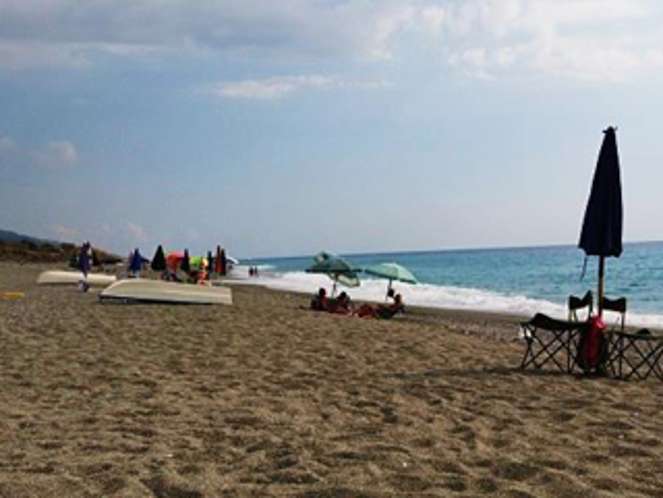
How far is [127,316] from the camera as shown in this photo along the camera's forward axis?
1429cm

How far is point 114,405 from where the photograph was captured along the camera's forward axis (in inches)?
262

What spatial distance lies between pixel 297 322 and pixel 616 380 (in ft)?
22.2

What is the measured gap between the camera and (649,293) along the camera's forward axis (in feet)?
106

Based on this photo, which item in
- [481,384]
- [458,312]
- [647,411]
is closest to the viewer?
[647,411]

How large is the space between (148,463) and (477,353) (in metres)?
6.63

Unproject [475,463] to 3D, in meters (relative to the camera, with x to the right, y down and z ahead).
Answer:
(0.97, 1.44, 4.93)

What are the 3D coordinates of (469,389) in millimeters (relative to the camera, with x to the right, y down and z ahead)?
(1455, 1473, 7728)

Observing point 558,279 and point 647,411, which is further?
point 558,279

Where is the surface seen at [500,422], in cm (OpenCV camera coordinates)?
(142, 146, 616)

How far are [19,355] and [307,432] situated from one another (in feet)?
16.4

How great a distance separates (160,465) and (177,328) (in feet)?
25.4

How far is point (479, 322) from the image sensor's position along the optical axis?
18.5 m

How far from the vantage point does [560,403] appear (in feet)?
23.0

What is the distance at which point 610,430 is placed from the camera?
5.87 metres

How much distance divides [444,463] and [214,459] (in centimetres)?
154

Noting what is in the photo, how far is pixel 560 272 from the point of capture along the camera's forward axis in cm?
6063

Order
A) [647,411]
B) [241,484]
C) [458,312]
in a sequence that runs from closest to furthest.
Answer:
[241,484]
[647,411]
[458,312]

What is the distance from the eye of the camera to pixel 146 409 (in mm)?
6512

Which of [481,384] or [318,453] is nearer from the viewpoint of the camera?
[318,453]

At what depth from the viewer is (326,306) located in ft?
58.6

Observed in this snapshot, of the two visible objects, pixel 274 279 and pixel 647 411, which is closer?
pixel 647 411

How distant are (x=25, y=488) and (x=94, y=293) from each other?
17746 millimetres
